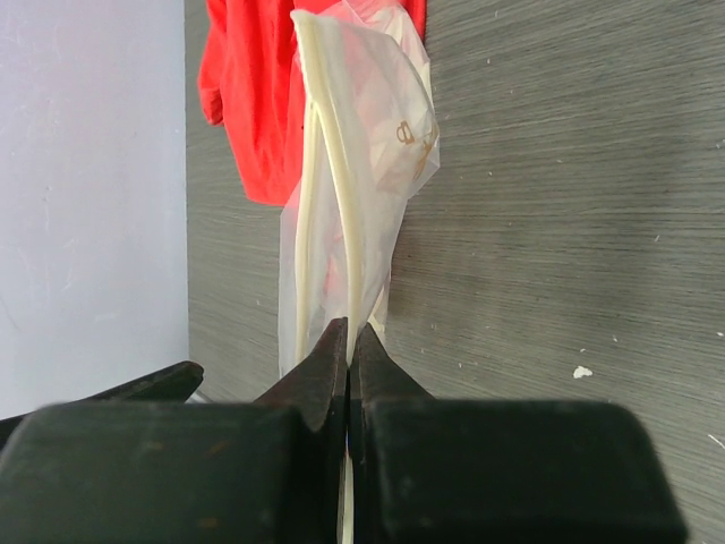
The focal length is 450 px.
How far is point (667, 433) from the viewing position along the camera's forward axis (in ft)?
0.717

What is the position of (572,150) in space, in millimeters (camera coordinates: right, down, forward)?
(120, -70, 245)

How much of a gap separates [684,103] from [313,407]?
0.231m

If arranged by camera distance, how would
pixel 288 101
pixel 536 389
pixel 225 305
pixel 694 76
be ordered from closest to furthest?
pixel 694 76 → pixel 536 389 → pixel 288 101 → pixel 225 305

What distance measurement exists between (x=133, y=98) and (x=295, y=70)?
0.381 metres

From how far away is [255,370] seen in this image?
539 mm

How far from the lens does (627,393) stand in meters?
0.232

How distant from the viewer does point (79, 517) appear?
0.029 meters

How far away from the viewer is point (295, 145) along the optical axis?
1.320ft

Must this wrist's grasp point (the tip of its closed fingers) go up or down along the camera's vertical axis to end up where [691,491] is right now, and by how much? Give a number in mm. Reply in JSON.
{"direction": "down", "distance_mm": 86}

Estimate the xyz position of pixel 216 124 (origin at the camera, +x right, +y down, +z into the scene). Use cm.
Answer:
(-17.3, -18.9, 54.8)

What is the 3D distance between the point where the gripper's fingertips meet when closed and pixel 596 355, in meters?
0.165

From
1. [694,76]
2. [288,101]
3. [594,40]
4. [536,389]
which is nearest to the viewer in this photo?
[694,76]

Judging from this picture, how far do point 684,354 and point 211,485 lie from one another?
0.815ft

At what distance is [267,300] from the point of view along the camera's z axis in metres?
0.506

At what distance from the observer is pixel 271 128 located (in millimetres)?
446

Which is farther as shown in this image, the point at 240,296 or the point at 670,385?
the point at 240,296

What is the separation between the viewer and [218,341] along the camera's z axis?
0.619 m

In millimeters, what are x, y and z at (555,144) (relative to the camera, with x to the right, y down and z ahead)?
(114, -76, 252)

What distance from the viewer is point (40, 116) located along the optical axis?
572 millimetres

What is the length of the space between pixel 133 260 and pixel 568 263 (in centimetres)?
61.8

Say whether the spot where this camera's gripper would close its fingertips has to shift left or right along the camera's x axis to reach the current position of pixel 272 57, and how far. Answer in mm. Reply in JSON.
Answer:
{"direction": "left", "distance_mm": 77}

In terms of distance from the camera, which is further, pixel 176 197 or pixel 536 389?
pixel 176 197

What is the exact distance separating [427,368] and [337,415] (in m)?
0.268

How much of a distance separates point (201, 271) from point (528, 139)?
1.682 feet

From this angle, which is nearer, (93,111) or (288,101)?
(288,101)

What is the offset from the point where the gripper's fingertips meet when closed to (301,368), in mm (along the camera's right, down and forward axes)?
(-10, 3, -50)
